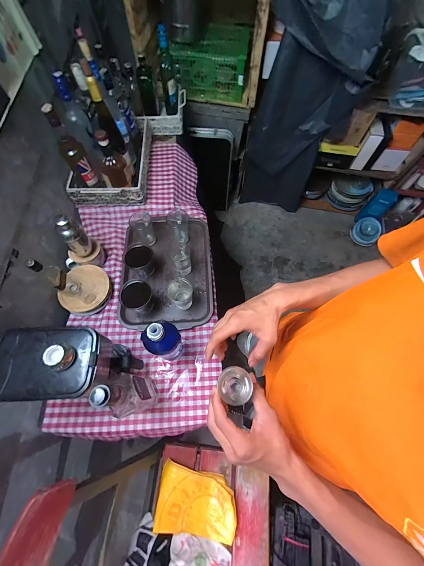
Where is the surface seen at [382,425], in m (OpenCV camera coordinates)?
(0.140, 0.117, 0.190)

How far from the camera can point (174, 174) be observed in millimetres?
925

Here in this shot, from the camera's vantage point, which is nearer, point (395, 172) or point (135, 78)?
point (135, 78)

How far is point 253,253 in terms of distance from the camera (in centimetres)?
158.6

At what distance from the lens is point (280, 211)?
1.746m

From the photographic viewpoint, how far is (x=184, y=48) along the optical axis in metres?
1.037

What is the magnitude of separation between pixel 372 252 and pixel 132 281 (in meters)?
1.564

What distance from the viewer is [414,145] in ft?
4.058

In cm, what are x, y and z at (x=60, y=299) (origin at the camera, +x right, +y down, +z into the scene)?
(-45.9, 5.1, 70.2)

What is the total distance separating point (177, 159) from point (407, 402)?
1.035 m

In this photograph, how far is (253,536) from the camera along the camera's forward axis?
714mm

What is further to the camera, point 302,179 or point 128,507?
point 302,179

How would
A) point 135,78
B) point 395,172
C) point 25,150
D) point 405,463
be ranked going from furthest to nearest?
point 395,172
point 135,78
point 25,150
point 405,463

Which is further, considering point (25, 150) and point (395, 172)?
point (395, 172)

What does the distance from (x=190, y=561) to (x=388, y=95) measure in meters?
1.926

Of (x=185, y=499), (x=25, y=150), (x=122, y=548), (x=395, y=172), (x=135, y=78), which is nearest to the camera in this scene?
(x=25, y=150)

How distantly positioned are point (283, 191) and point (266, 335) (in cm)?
152.2

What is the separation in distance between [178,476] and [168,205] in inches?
35.72

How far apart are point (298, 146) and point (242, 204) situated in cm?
53.6

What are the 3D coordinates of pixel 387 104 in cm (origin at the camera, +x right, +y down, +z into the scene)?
(82.5, -84.0, 108.9)

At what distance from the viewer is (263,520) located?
0.736 metres

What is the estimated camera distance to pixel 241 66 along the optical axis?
1051mm

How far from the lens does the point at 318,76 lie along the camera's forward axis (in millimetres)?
1000
